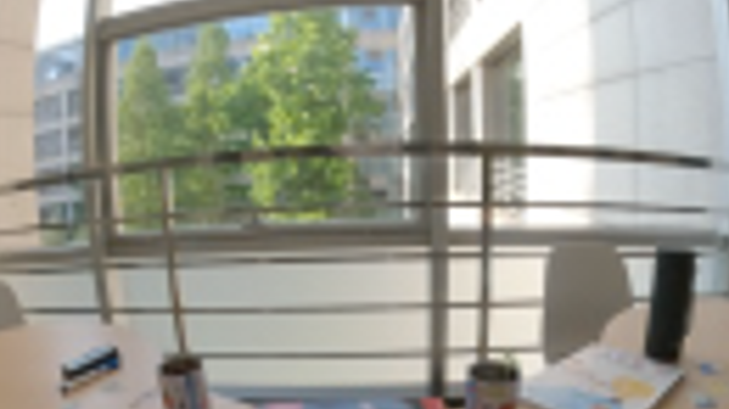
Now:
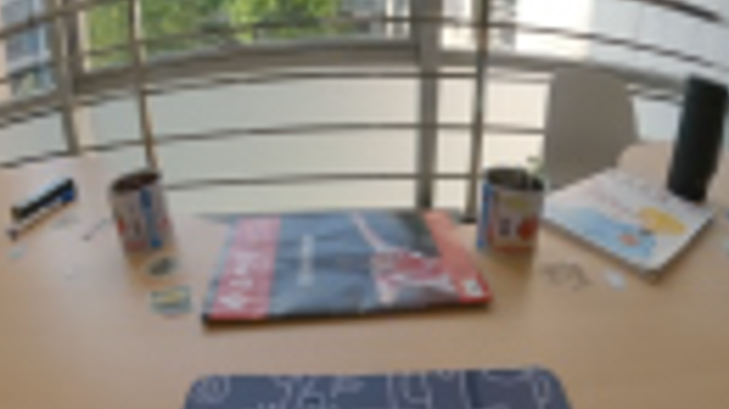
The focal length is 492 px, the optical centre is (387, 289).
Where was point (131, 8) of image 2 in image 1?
[162, 180]
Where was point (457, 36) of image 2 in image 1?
[462, 216]
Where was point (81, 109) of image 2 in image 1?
[114, 271]
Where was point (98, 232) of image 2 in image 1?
[143, 402]
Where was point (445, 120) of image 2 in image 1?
[455, 299]
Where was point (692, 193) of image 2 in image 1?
[667, 354]
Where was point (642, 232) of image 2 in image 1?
[612, 401]
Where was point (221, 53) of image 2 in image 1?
[245, 232]
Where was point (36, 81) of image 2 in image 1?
[70, 234]
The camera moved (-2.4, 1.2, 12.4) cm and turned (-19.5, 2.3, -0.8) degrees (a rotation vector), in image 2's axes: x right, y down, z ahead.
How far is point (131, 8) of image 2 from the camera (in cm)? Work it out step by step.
In image 1: (162, 180)
Lens distortion: too large to triangulate
Estimated depth ≈ 146.7 cm
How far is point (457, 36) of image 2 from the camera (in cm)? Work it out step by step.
In image 1: (462, 216)
Lens distortion: too large to triangulate
Estimated depth ≈ 169.7 cm
